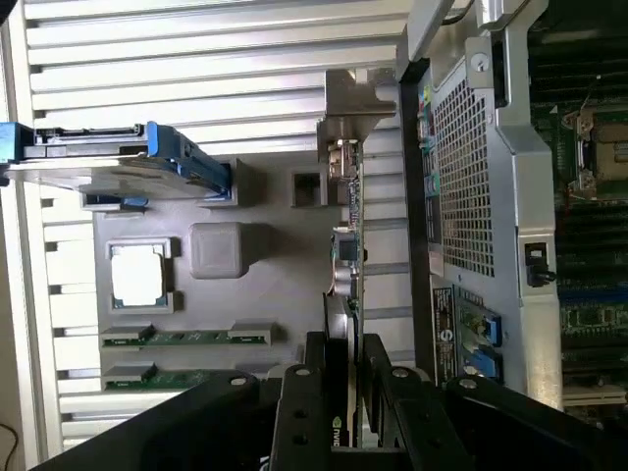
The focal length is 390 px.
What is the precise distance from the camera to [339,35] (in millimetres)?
337

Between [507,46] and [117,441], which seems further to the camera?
[507,46]

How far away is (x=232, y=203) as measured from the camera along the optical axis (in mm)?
297

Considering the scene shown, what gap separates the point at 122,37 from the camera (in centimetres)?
34.5

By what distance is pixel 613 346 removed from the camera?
0.32 m

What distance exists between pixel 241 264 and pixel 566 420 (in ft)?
0.49

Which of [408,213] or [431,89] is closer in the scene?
[431,89]

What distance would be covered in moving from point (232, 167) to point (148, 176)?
0.277 feet

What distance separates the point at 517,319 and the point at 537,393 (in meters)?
0.03

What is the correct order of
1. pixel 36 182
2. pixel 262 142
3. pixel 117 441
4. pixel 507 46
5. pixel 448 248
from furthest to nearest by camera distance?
pixel 262 142 > pixel 448 248 > pixel 36 182 > pixel 507 46 > pixel 117 441

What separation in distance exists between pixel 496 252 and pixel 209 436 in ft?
0.53

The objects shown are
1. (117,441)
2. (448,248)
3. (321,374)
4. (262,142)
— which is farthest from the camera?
(262,142)

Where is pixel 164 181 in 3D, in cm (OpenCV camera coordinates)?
(-9.2, -3.6, 23.8)

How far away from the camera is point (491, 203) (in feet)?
0.64

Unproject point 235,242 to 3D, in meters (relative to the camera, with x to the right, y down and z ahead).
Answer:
(-0.039, 0.001, 0.197)

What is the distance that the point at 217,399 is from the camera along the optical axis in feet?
0.30

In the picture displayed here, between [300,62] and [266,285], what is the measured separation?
0.20m

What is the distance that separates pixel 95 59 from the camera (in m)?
0.35

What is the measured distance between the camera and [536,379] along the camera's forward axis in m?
0.17

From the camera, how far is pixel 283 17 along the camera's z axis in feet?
1.11

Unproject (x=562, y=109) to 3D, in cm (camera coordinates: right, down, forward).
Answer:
(20.3, -10.7, 31.1)

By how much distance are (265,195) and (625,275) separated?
30.7cm

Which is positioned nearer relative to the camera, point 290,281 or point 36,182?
point 36,182
